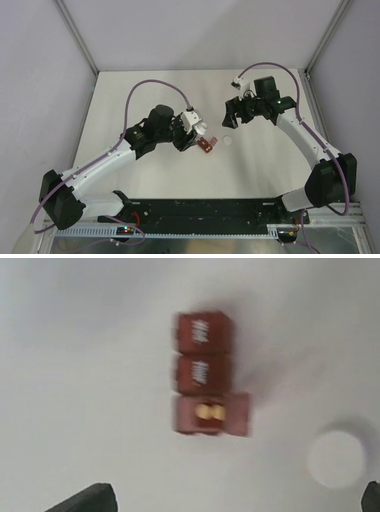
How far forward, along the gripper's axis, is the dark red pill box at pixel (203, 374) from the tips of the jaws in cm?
Approximately 15.7 centimeters.
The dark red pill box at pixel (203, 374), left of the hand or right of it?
Left.
